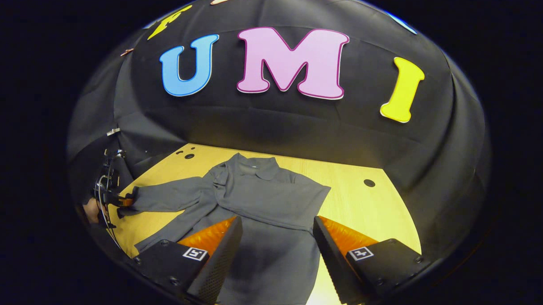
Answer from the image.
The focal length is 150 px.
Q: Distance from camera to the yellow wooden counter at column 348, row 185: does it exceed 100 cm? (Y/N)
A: N
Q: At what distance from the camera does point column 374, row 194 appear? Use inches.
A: Around 16.5 in.
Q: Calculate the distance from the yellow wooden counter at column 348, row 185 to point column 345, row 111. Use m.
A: Just about 0.317 m.
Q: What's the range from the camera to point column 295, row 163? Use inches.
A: 24.5 in from the camera.
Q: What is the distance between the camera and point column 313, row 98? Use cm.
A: That's 43.4 cm.
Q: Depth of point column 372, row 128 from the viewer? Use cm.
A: 44.5 cm from the camera.
